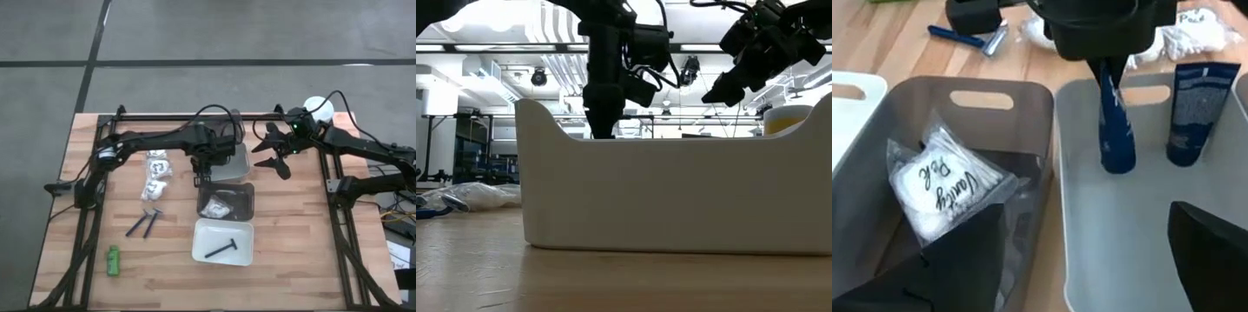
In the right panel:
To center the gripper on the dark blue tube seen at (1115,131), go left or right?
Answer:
right
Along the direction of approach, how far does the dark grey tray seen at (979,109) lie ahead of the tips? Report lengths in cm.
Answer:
23.7 centimeters
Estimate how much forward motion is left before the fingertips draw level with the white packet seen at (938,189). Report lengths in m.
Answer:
0.177 meters
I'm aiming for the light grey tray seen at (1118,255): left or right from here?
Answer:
right
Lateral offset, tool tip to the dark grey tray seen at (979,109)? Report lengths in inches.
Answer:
left by 3.2 inches
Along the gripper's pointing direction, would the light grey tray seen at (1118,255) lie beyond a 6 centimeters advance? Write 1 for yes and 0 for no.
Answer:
1
